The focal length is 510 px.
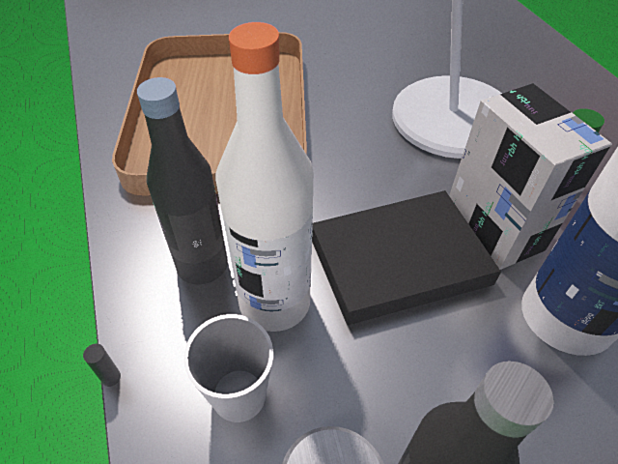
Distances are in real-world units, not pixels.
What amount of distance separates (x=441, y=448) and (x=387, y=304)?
8.82 inches

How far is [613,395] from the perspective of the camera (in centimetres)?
48.0

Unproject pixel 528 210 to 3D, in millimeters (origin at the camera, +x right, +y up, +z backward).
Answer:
(204, 20, -491)

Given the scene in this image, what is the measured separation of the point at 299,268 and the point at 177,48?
533mm

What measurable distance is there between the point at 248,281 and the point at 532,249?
12.34 inches

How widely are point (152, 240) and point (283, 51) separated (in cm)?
41.2

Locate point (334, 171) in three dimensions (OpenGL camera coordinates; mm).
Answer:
(32, 78, -658)

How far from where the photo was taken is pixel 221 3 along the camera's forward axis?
0.934m

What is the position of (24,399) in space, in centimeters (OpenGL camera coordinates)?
(-76.9, -45.4, -131.8)

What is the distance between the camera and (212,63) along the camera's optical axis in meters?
0.806

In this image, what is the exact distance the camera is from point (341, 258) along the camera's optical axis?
0.539 m

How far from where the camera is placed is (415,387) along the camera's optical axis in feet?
1.576

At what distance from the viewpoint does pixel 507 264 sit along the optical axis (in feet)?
1.843

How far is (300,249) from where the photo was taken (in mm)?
426

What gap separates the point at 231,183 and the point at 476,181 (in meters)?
0.294

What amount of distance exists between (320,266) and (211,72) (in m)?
0.401

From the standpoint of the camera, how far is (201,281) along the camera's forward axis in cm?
54.3

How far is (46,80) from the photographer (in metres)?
2.234
